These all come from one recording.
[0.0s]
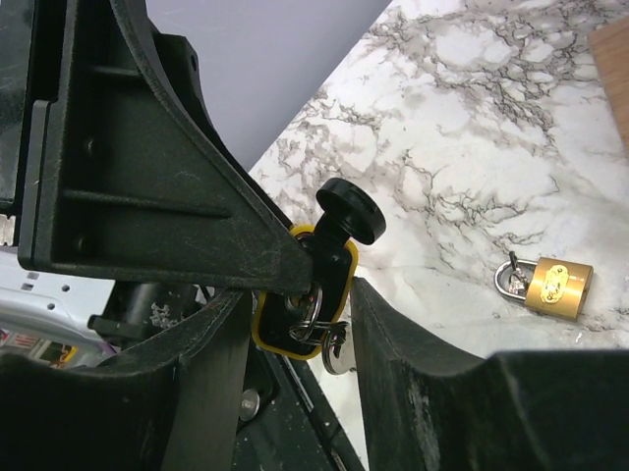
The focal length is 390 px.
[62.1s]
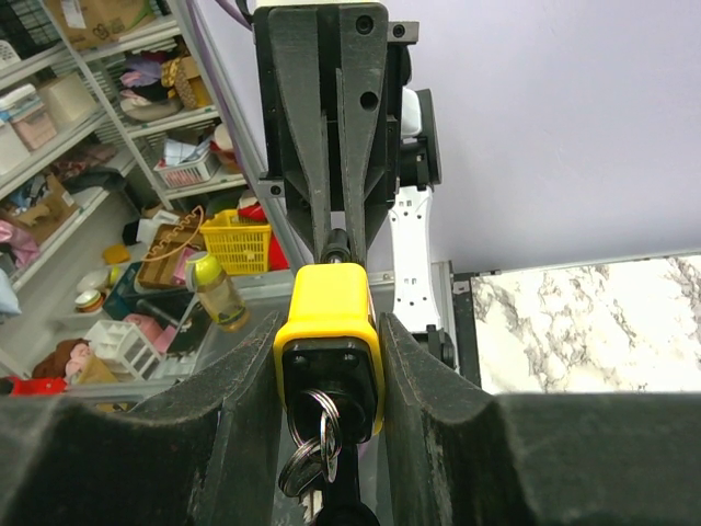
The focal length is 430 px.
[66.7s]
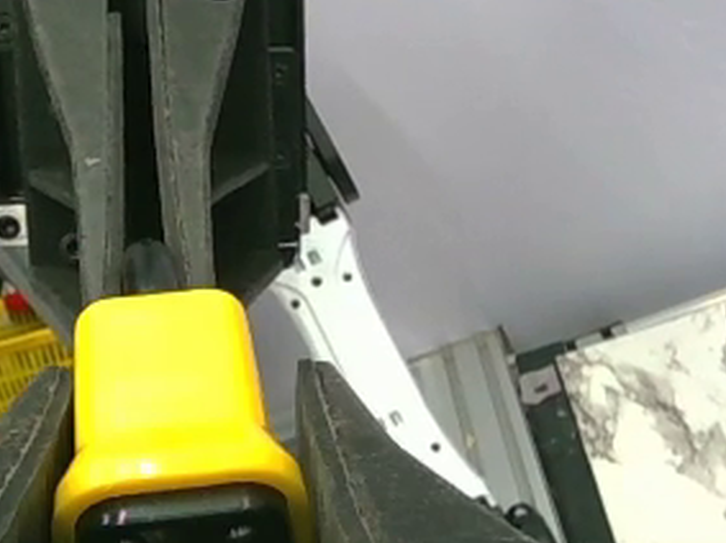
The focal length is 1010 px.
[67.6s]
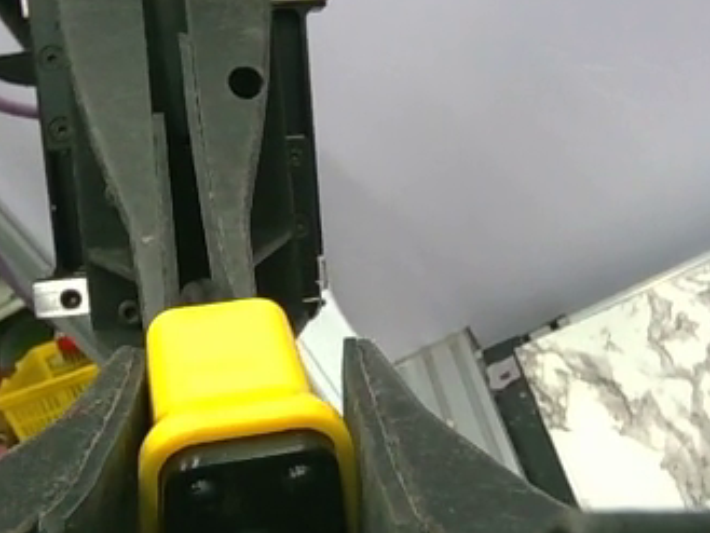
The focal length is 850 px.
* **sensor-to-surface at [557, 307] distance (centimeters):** 87
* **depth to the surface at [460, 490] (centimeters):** 9
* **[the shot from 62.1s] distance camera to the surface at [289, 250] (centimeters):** 84
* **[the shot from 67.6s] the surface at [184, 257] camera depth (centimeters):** 18
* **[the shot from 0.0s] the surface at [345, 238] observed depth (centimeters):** 14
